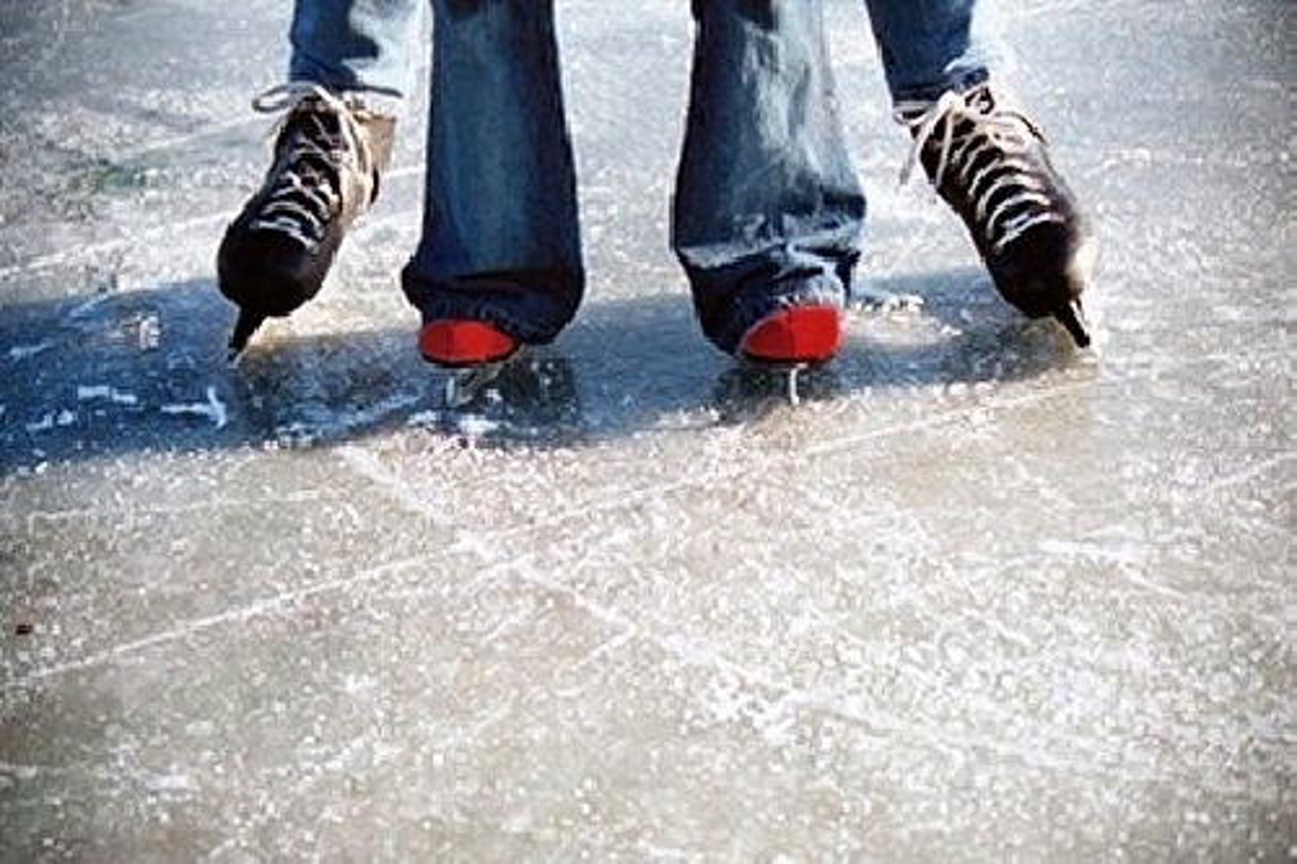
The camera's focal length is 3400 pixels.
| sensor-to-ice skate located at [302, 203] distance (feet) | 11.3 |
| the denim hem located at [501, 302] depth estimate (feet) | 11.1 |
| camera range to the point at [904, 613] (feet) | 9.7 |
